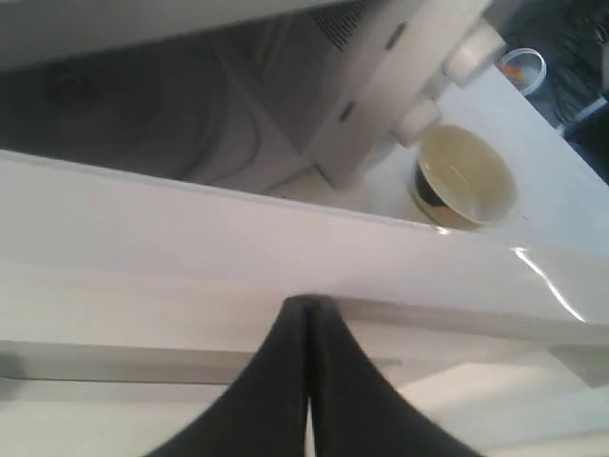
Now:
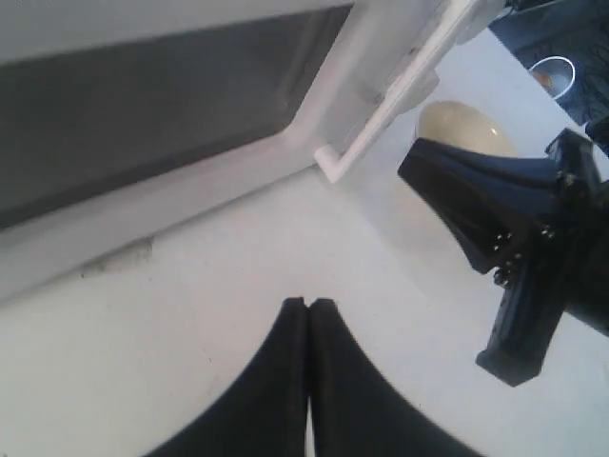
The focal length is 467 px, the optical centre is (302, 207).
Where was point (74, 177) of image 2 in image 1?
hidden
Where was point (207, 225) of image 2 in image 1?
hidden
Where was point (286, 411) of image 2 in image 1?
on the gripper
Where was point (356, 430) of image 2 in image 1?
on the gripper
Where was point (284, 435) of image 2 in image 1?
on the gripper
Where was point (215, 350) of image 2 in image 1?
hidden
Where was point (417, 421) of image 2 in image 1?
on the gripper
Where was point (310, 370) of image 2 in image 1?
on the gripper
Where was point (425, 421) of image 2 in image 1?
on the gripper
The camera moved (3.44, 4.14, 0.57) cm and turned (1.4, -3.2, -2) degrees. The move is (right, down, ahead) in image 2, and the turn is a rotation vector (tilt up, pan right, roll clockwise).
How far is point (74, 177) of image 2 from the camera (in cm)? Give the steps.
Same point in image 1: hidden, so can't triangulate
Depth ≈ 26.9 cm
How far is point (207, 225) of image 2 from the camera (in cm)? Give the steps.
Same point in image 1: hidden, so can't triangulate
Depth ≈ 39.9 cm
